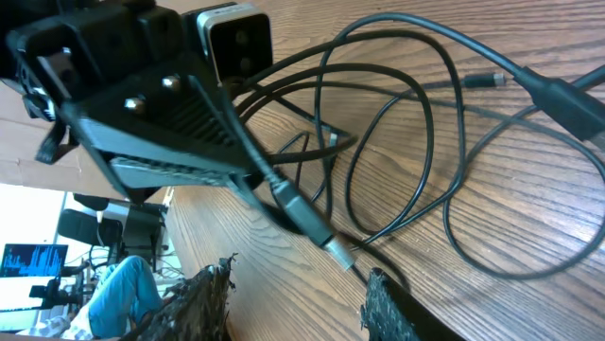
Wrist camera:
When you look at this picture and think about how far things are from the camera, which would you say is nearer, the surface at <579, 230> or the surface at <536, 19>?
It's the surface at <579, 230>.
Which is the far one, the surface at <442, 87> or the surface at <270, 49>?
I'd go with the surface at <442, 87>.
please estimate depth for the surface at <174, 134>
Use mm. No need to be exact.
It's 133 mm away.
